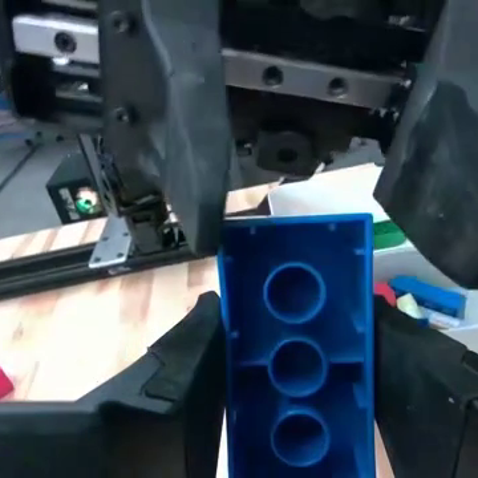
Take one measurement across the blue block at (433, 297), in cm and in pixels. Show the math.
Actual span ≈ 6.6 cm
Opposite edges: (389, 282), (463, 308)
Span in pixels = √((463 − 389)² + (308 − 282)²) = 78 px
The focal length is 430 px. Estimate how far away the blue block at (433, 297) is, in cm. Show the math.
Distance from the camera = focal length × actual span ÷ span in pixels = 430 × 6.6 ÷ 78 = 36.4 cm
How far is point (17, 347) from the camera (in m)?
0.475
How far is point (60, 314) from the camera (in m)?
0.514
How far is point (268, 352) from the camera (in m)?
0.089
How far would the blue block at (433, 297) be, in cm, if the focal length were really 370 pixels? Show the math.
Distance from the camera = focal length × actual span ÷ span in pixels = 370 × 6.6 ÷ 78 = 31.3 cm
